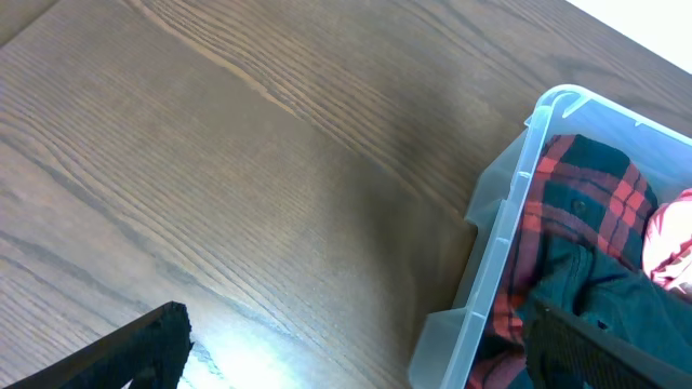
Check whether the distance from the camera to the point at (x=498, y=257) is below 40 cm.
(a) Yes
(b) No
a
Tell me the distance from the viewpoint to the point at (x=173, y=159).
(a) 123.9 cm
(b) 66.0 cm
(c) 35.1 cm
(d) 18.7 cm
c
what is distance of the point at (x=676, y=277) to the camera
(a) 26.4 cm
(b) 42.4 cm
a
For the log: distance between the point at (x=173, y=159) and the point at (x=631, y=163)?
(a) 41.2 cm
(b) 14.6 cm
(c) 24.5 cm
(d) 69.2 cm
a
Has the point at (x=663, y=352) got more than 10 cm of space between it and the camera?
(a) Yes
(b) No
a
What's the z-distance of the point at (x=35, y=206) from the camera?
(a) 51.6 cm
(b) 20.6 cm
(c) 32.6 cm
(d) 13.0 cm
c
